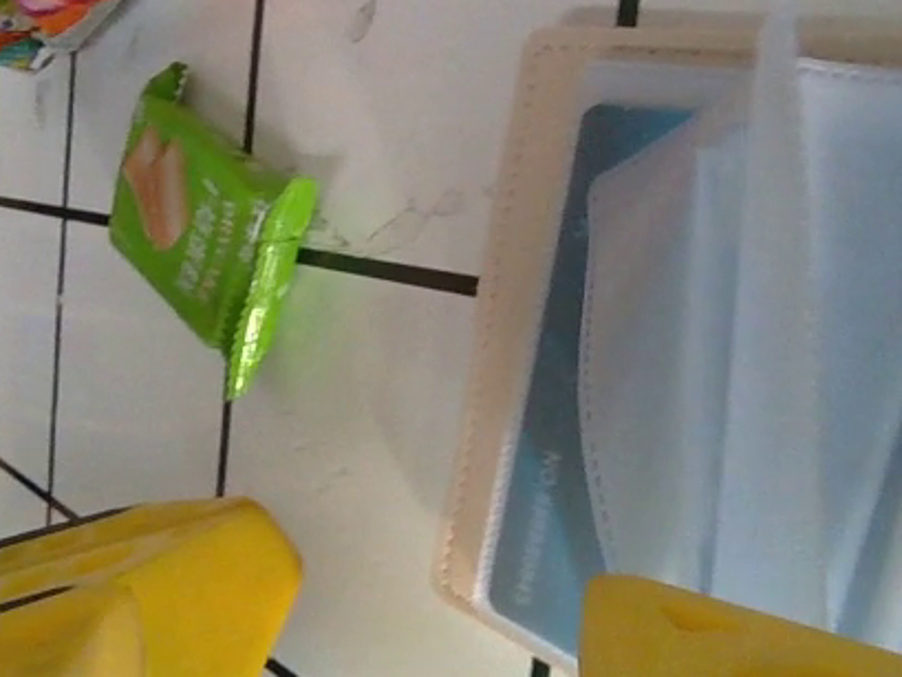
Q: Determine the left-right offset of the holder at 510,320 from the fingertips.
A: right by 2.9 cm
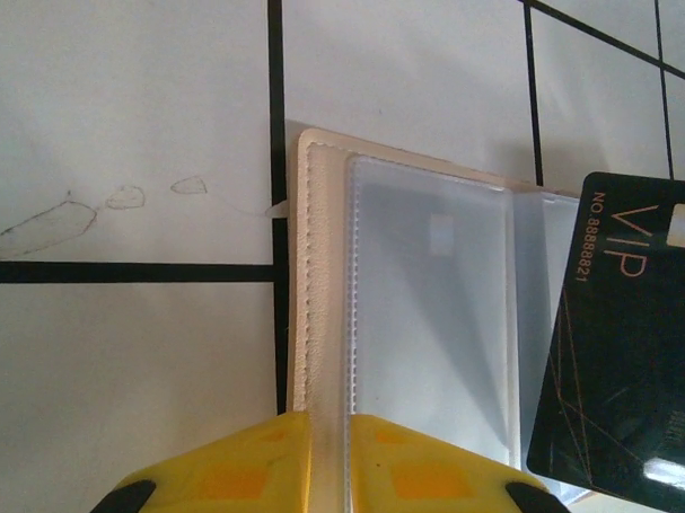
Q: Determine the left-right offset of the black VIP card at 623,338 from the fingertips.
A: right by 7.9 cm
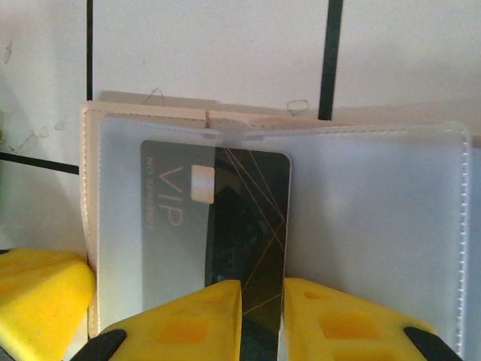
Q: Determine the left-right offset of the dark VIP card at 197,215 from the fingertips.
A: left by 2.0 cm
